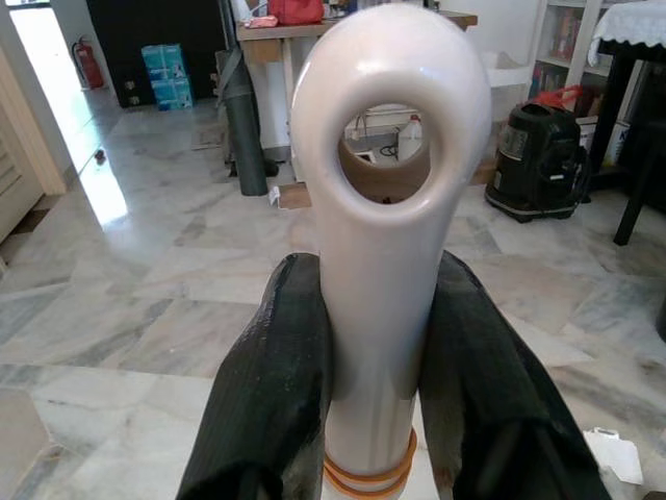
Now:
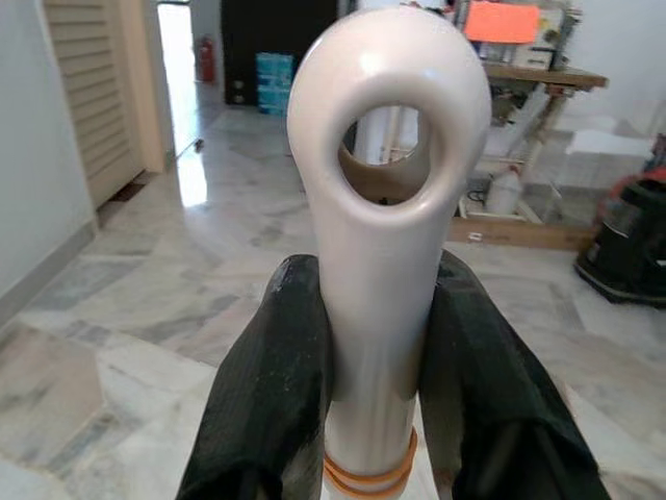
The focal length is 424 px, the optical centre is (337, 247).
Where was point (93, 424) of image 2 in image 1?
[41, 462]
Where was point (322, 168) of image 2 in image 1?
moved
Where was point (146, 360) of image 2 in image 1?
[87, 385]
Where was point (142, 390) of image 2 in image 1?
[88, 414]
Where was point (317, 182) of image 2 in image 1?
moved
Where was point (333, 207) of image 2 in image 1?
moved
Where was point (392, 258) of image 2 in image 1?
moved
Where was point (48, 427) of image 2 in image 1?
out of view
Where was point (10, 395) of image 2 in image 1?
out of view
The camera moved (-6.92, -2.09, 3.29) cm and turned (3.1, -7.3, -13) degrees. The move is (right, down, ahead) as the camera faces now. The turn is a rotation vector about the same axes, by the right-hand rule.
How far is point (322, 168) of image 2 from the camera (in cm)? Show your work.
Match in image 1: it moved, so can't triangulate
Estimated depth: about 6.2 cm
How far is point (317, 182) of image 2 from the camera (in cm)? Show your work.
Match in image 1: it moved, so can't triangulate
Estimated depth: about 6.3 cm
